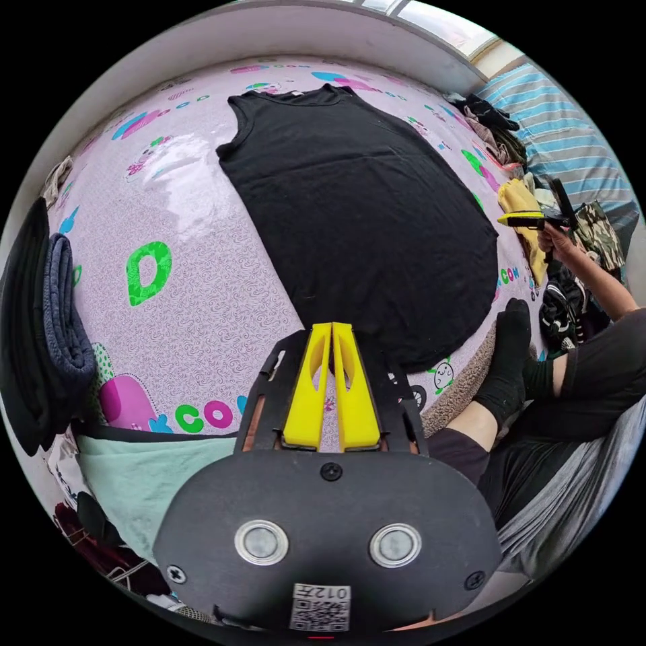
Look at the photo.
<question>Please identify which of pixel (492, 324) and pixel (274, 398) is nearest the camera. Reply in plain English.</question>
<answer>Pixel (274, 398), it seems.</answer>
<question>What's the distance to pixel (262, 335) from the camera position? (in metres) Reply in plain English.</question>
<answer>Its depth is about 0.20 m.</answer>
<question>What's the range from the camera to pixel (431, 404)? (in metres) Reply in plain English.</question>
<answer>Maybe 0.25 m.</answer>
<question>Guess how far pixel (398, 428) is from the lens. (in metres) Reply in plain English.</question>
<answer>Looks like 0.06 m.</answer>
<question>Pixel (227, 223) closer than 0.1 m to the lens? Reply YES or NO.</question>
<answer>NO</answer>
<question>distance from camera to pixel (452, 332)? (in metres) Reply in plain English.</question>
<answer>0.26 m.</answer>
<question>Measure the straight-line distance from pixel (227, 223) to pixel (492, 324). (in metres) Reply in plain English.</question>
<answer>Straight line: 0.49 m.</answer>
